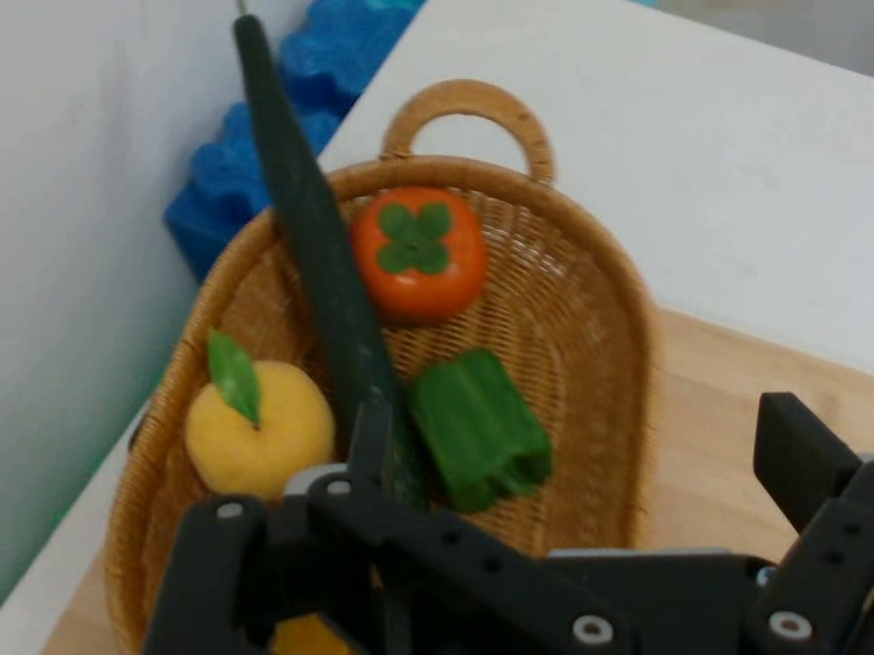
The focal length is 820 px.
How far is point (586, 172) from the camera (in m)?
0.628
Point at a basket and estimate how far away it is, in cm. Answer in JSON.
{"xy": [563, 313], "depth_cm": 53.4}
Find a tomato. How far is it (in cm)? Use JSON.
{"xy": [417, 238], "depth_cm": 49.6}
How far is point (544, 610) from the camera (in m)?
0.098
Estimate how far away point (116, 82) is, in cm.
64.3
